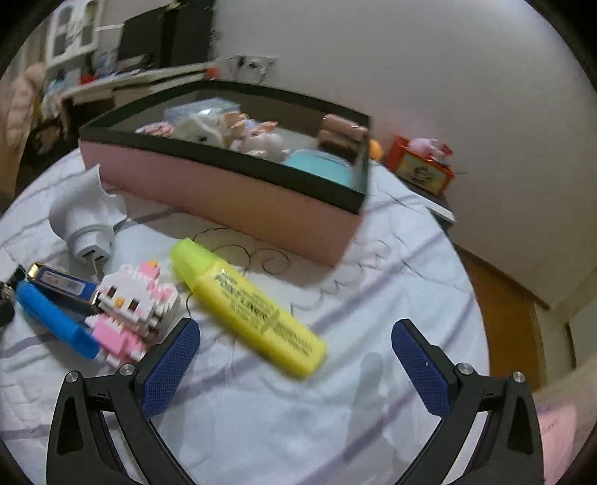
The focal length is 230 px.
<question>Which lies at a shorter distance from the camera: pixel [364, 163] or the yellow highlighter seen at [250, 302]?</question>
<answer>The yellow highlighter seen at [250, 302]</answer>
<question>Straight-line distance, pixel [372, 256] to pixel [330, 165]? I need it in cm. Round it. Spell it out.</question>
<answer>Seven centimetres</answer>
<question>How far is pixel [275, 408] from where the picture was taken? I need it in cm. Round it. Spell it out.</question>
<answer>Nine centimetres</answer>
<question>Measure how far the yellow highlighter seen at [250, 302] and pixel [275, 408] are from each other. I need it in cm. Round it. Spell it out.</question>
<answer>Five centimetres</answer>
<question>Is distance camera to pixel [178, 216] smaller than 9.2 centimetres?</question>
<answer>No</answer>
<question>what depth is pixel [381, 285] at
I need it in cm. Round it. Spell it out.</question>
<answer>Fifteen centimetres</answer>
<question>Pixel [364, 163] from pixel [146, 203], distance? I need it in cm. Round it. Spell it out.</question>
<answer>Seventeen centimetres</answer>
